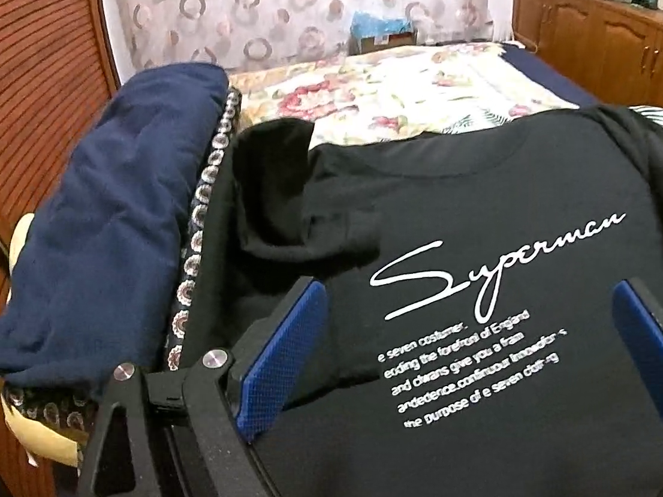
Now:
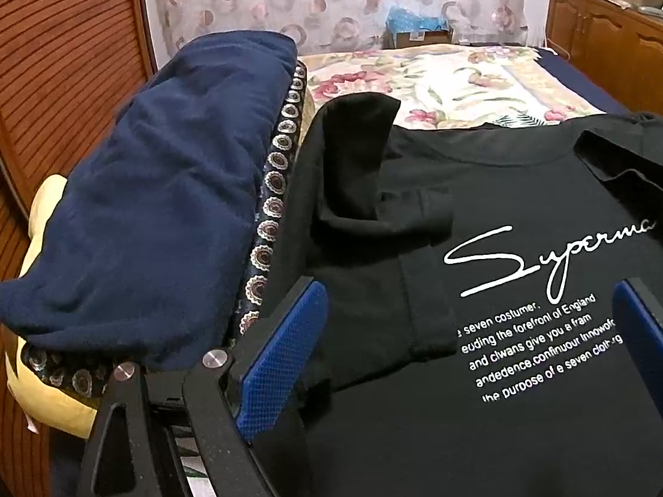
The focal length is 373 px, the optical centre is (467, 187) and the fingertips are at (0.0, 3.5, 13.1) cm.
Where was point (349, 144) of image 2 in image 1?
[276, 168]
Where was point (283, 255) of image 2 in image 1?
[201, 291]
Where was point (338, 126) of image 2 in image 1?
[266, 151]
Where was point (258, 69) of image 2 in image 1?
[184, 104]
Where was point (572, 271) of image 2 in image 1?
[505, 286]
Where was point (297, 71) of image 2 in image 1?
[230, 98]
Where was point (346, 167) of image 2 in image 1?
[274, 193]
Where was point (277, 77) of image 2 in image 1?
[203, 110]
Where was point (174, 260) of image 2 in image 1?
[109, 301]
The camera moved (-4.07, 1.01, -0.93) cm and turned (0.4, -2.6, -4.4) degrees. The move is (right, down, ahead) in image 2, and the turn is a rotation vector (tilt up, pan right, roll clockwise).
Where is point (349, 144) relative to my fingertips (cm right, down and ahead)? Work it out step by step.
Same point in image 1: (276, 168)
Lens distortion: too large to triangulate
Depth by eye ≈ 22.3 cm
Right of the camera ≈ -7.4 cm
Down from the camera ≈ -2.7 cm
Offset = (right, down, depth) - fingertips = (-7.4, -2.7, 22.3) - (0.0, 3.5, 13.1) = (-7.4, -6.2, 9.2) cm
Between the fingers? no
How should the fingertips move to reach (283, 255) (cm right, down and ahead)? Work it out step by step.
Same point in image 1: (201, 291)
Lens distortion: too large to triangulate
Depth by eye ≈ 15.5 cm
Right of the camera ≈ -8.5 cm
Down from the camera ≈ 3.1 cm
Offset = (right, down, depth) - fingertips = (-8.5, 3.1, 15.5) - (0.0, 3.5, 13.1) = (-8.5, -0.4, 2.4) cm
Between the fingers? no
